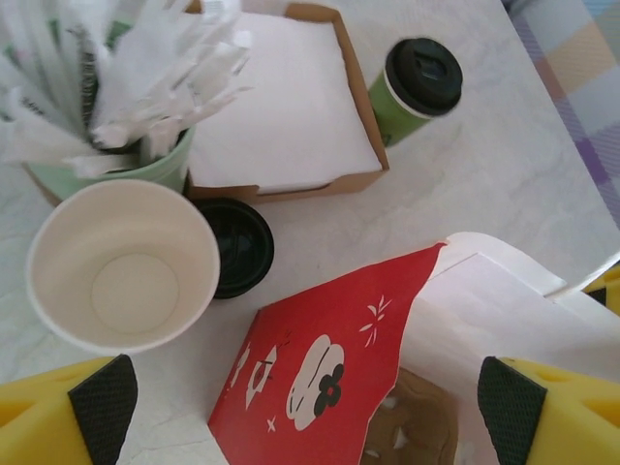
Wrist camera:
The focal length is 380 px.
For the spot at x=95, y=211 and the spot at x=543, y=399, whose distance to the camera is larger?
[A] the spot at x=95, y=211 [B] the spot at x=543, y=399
A
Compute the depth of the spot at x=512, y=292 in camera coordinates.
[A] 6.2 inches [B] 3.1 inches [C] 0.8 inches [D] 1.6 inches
A
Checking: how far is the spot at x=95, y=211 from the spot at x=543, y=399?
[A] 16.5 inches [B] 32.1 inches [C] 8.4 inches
C
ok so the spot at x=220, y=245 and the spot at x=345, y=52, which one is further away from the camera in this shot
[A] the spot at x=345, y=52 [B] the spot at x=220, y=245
A
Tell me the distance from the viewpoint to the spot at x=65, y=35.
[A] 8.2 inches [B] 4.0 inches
A
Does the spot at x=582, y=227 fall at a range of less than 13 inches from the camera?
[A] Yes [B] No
B
